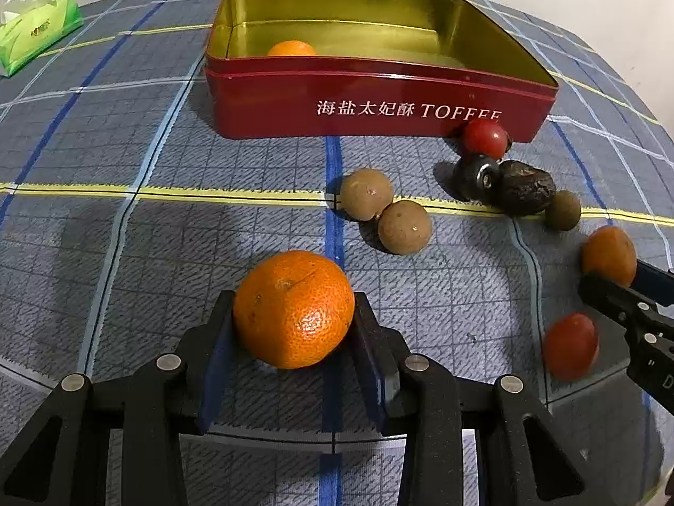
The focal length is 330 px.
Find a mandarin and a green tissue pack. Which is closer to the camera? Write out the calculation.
Mandarin: at (294, 307), depth ≈ 9.4 cm
Green tissue pack: at (50, 23), depth ≈ 28.6 cm
Compare the depths: 9.4 < 28.6
Closer: mandarin
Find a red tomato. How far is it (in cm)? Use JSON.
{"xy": [486, 136], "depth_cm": 16.5}
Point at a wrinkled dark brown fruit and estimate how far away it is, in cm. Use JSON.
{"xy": [524, 189], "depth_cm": 14.0}
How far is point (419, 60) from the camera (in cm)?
25.3
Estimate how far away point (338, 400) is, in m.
0.11
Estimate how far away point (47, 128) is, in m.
0.20
